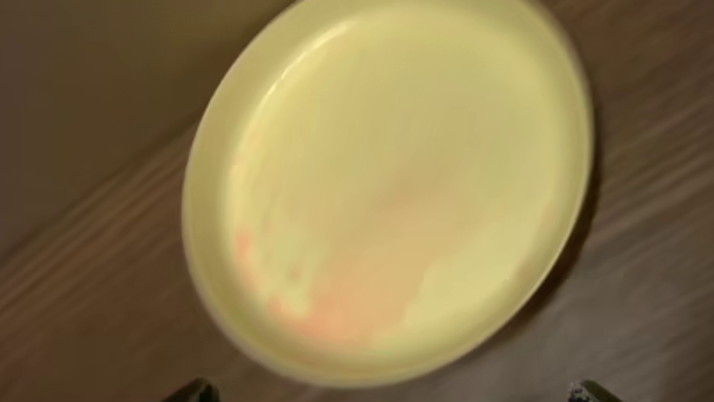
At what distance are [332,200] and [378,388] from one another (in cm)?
8.8

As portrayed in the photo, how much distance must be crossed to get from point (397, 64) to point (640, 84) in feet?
0.36

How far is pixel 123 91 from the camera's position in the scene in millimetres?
298

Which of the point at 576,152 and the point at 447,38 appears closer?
the point at 576,152

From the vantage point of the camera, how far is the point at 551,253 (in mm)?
215

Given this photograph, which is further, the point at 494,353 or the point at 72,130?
the point at 72,130

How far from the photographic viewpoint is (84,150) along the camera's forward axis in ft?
1.05

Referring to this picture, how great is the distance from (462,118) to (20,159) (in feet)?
0.75

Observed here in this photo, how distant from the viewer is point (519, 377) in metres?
0.21

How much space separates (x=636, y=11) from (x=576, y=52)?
0.03 m

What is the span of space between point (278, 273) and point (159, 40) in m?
0.12

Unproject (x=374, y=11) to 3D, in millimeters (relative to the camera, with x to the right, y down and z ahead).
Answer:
(9, -93, 284)

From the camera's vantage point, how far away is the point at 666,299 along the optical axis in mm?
197

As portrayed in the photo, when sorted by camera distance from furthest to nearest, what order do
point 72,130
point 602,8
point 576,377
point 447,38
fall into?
1. point 72,130
2. point 447,38
3. point 602,8
4. point 576,377

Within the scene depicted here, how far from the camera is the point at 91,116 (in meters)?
0.30

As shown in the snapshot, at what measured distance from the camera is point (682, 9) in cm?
22.4

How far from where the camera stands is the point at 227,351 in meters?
0.27

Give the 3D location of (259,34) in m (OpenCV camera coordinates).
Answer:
(-0.048, -0.083, 0.292)

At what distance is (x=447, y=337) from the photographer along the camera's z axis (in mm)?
228

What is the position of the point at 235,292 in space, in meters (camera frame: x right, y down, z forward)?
(-0.056, 0.043, 0.275)

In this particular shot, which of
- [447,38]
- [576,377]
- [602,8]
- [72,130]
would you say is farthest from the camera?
[72,130]

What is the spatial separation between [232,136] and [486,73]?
0.13m

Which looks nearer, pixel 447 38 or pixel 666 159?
pixel 666 159
